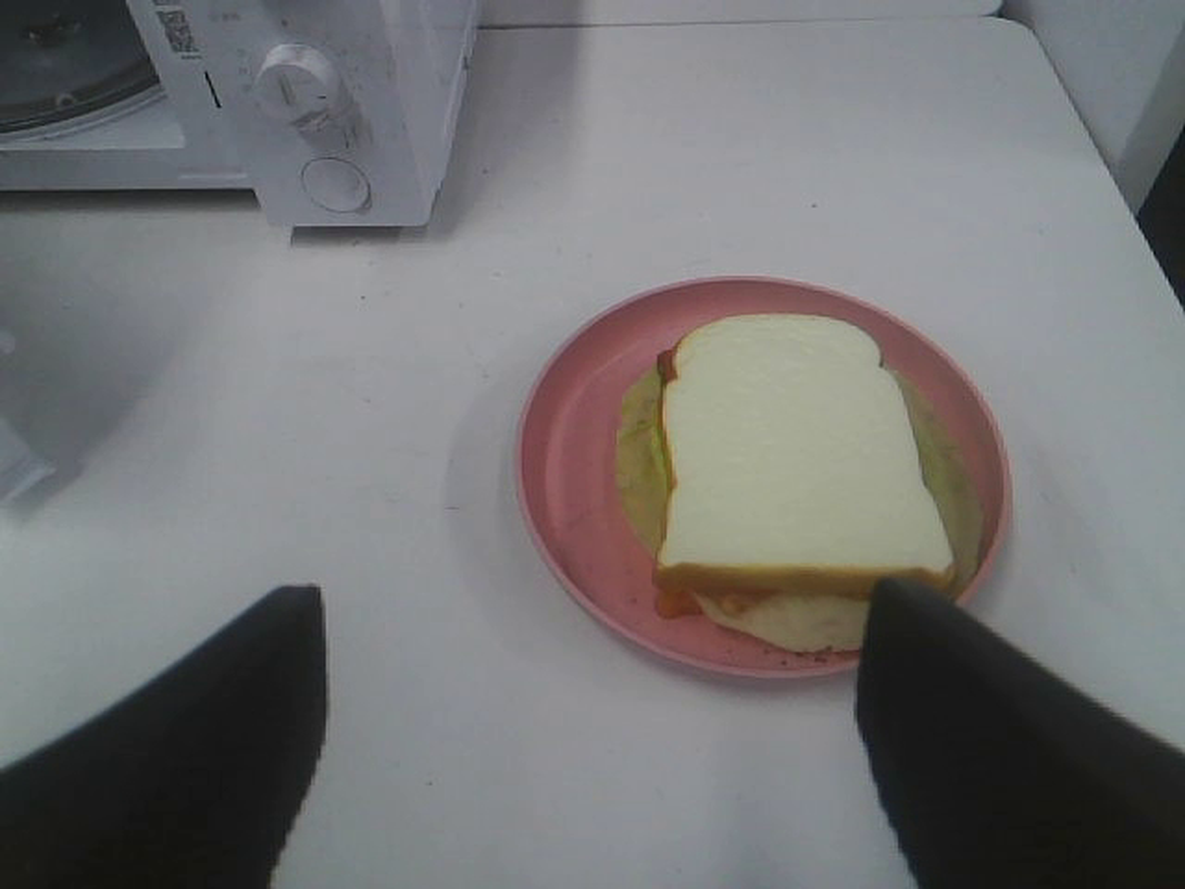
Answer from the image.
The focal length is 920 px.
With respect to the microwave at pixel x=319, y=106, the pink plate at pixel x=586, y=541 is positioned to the right in the frame.
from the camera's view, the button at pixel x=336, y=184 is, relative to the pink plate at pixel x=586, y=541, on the left.
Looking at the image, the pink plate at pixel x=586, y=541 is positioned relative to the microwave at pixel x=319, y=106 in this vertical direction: down.
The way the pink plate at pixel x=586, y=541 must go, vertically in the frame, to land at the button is up.
